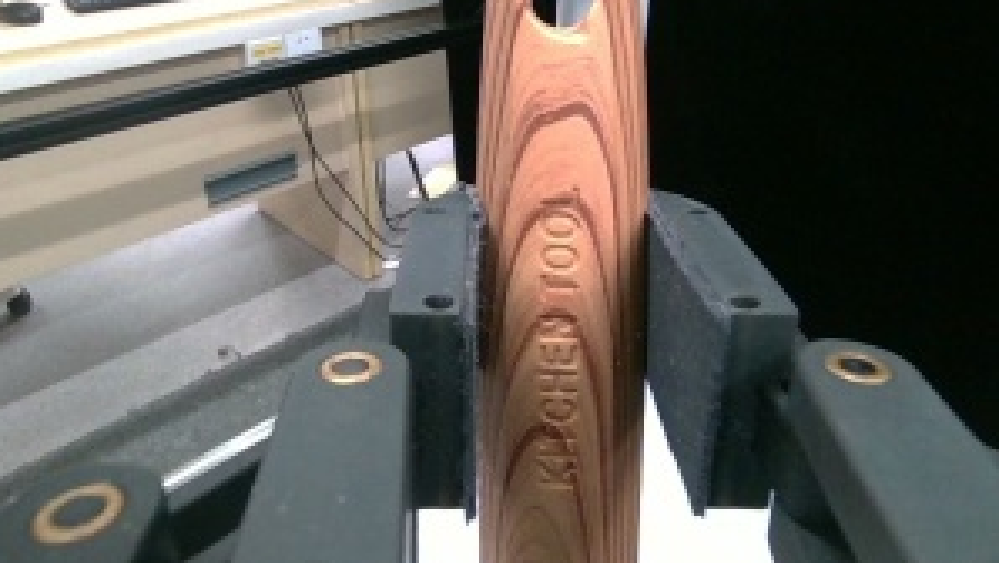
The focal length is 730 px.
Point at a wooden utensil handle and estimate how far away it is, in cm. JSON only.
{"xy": [564, 179], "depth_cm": 9.6}
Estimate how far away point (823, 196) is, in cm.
108.3
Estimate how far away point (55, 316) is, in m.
1.772
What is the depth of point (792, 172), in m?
1.108
